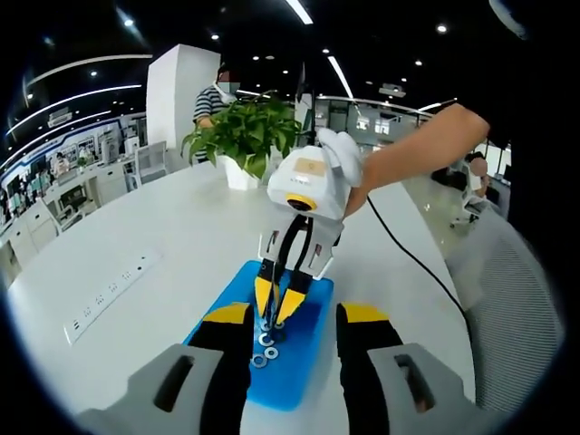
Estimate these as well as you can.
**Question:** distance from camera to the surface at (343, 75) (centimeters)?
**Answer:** Maybe 391.0cm.

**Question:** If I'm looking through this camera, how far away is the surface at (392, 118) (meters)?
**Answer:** The surface at (392, 118) sits about 4.870m away.

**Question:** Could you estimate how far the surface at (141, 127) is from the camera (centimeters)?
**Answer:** It's 358.6cm away.

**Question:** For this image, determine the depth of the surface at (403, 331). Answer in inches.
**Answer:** The depth is 7.9in.

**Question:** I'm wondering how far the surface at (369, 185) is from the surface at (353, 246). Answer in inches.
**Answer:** It comes to 7.3in.

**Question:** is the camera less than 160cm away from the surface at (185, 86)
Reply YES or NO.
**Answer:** NO

